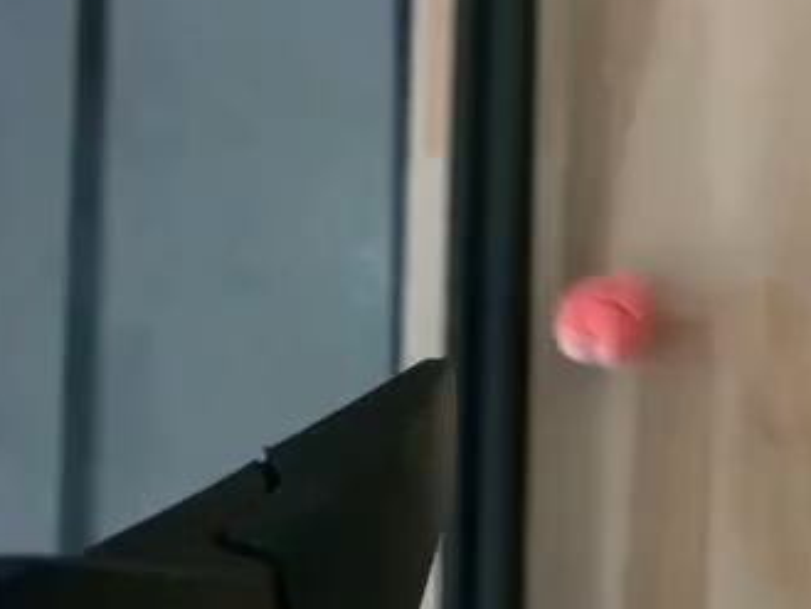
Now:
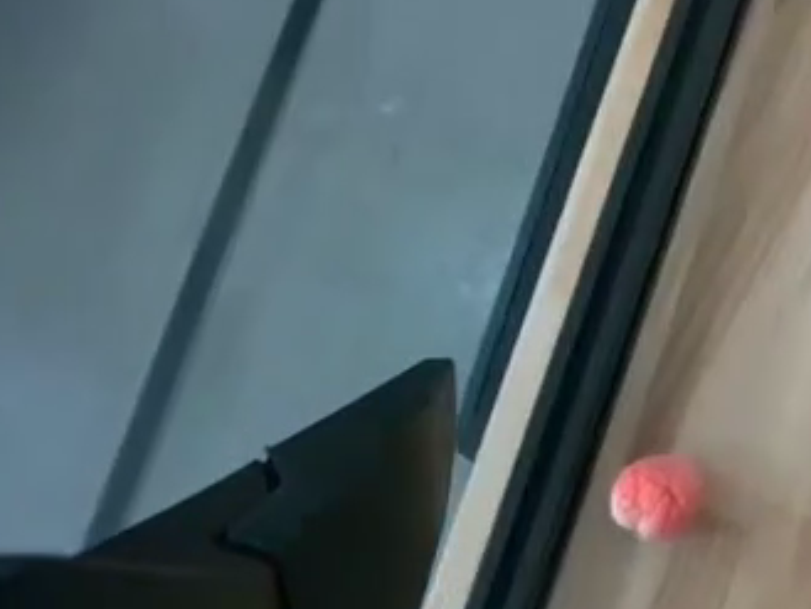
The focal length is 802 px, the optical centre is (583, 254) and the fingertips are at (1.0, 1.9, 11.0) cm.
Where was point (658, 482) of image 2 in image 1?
[603, 300]
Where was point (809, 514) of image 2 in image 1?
[771, 278]
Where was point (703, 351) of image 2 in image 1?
[611, 157]
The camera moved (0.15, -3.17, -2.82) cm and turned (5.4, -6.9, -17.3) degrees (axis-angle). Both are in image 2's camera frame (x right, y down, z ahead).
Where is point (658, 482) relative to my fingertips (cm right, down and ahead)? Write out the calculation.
In image 1: (603, 300)
Lens distortion: small
With the camera's turn undone = (603, 300) rotated by (-5.4, 6.9, 17.3) degrees = (673, 395)
Parallax in y = 395 - 482 = -87 px
Pixels from centre = 395 - 254 = 141 px
Depth = (focal length * move down - pixels from centre * move ahead) / parallax = (802 * (-3.17) - 141 * (-2.82)) / (-87) = (-2542.34 - (-397.62)) / (-87) = -2144.72 / (-87) = 24.7 cm
Right of the camera = (x - centre x) * depth / focal length = (658 - 583) * 24.7 / 802 = 2.3 cm
Down from the camera = (y - centre y) * depth / focal length = (482 - 254) * 24.7 / 802 = 7.0 cm
From the fingertips = (right, down, depth) - fingertips = (2.3, 7.0, 24.7) - (1.0, 1.9, 11.0) = (1.3, 5.1, 13.7) cm
Between the fingers? no
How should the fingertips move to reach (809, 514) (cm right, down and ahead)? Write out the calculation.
In image 1: (771, 278)
Lens distortion: small
With the camera's turn undone = (771, 278) rotated by (-5.4, 6.9, 17.3) degrees = (849, 428)
Parallax in y = 428 - 514 = -86 px
Pixels from centre = 428 - 254 = 174 px
Depth = (focal length * move down - pixels from centre * move ahead) / parallax = (802 * (-3.17) - 174 * (-2.82)) / (-86) = (-2542.34 - (-490.68)) / (-86) = -2051.66 / (-86) = 23.9 cm
Right of the camera = (x - centre x) * depth / focal length = (809 - 583) * 23.9 / 802 = 6.7 cm
Down from the camera = (y - centre y) * depth / focal length = (514 - 254) * 23.9 / 802 = 7.7 cm
From the fingertips = (right, down, depth) - fingertips = (6.7, 7.7, 23.9) - (1.0, 1.9, 11.0) = (5.7, 5.8, 12.9) cm
Between the fingers? no
